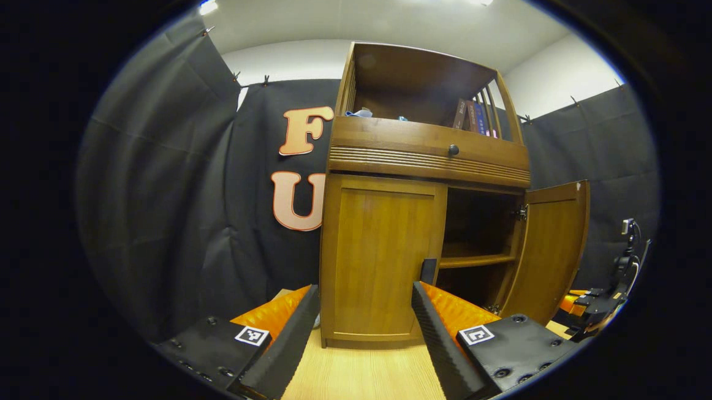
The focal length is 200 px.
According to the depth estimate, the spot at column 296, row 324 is 8.7 cm from the camera.
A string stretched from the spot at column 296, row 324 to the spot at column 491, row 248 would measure 70.1 cm.
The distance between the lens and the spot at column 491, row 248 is 55.3 cm.
